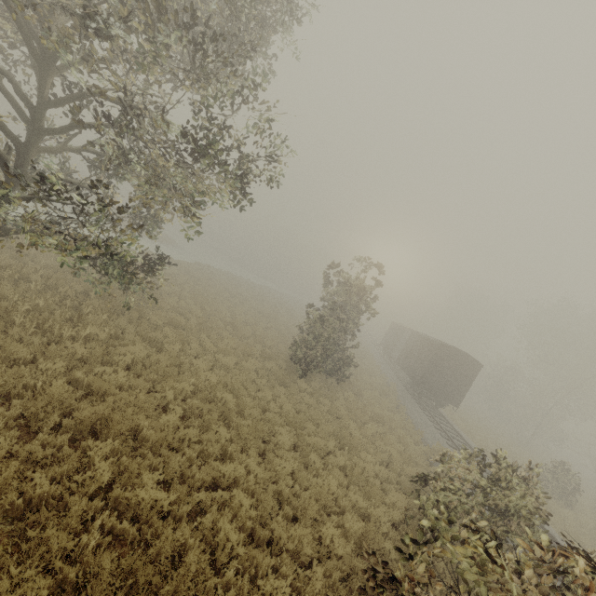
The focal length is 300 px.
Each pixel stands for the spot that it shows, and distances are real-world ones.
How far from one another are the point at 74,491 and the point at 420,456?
43.2ft

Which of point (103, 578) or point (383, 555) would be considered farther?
point (383, 555)

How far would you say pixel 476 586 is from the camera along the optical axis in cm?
462

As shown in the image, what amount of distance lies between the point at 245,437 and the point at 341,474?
3.21 meters

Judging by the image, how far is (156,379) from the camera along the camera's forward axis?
8969 millimetres

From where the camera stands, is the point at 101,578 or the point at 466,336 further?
the point at 466,336

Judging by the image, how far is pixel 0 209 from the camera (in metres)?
6.24

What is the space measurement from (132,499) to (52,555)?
3.72 feet

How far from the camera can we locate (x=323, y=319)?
1498 cm

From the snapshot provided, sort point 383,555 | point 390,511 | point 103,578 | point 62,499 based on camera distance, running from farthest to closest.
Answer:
point 390,511, point 383,555, point 62,499, point 103,578

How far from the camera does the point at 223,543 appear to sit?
16.4 ft

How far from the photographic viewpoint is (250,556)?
5133 mm

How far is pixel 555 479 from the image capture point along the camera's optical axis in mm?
17297

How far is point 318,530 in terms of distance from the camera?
21.2 feet

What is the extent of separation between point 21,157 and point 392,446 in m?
15.8

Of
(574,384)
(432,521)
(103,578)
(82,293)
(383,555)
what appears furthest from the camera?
(574,384)

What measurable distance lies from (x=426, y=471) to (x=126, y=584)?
1191cm

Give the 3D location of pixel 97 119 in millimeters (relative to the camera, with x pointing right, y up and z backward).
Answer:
(-4183, 3717, -6211)

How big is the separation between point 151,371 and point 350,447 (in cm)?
745

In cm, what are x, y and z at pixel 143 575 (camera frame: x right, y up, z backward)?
(-206, -372, -398)

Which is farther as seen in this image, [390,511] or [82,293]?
[82,293]

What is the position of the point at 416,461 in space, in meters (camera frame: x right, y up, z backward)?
(5.08, -7.00, -12.76)
